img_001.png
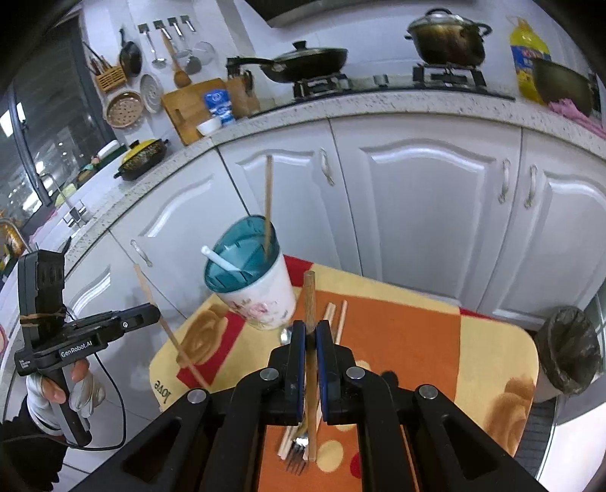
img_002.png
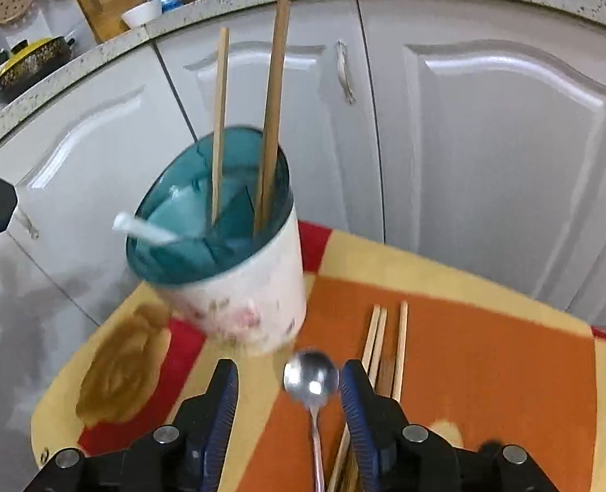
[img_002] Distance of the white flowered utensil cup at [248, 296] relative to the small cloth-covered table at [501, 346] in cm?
Best guess: 19.4cm.
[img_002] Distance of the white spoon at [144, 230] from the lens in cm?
21.0cm or so.
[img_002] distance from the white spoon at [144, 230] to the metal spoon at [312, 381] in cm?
Just about 15.5cm.
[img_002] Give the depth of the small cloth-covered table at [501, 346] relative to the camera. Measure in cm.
Somewhere near 22.1cm.
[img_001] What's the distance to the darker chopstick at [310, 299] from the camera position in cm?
Its depth is about 13.4cm.
